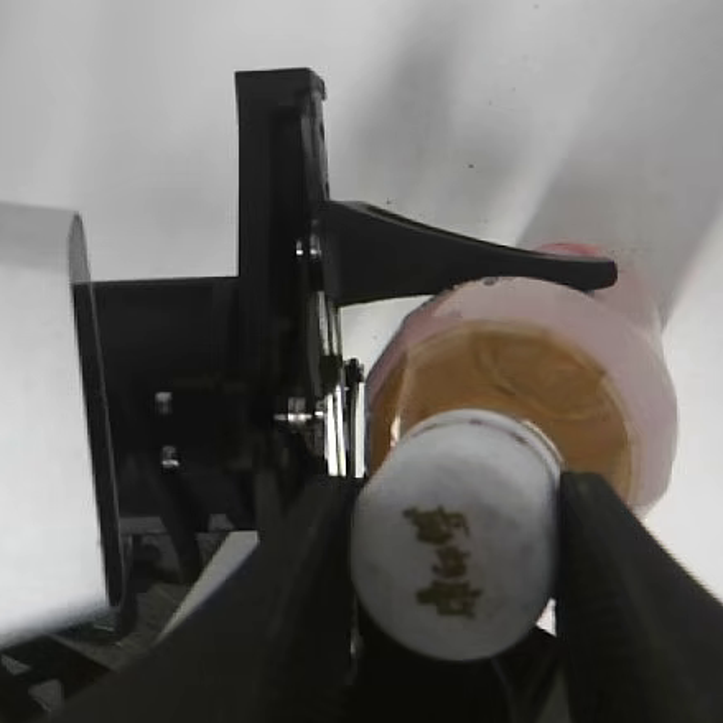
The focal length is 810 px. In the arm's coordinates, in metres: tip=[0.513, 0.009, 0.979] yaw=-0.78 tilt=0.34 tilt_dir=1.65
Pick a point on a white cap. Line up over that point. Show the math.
White cap: at (453, 536)
Spot straight below the gripper: (458, 534)
Gap right in the picture ≈ 0.003 m
Gap up in the picture ≈ 0.007 m
Picture right, in the arm's axes = (cos(yaw), sin(yaw)) = (cos(-0.78), sin(-0.78)) = (0.711, -0.703)
Picture up, in the arm's axes = (-sin(yaw), cos(yaw)) = (0.703, 0.711)
Move = gap right × picture right + gap up × picture up = 0.003 × (0.711, -0.703) + 0.007 × (0.703, 0.711) = (0.007, 0.003) m
Target = tip + move = (0.513, 0.009) + (0.007, 0.003) = (0.520, 0.012) m
Length of the move = √(0.007² + 0.003²) = 0.008 m
Already lined up (within 0.02 m)? 0.008 < 0.02, so yes
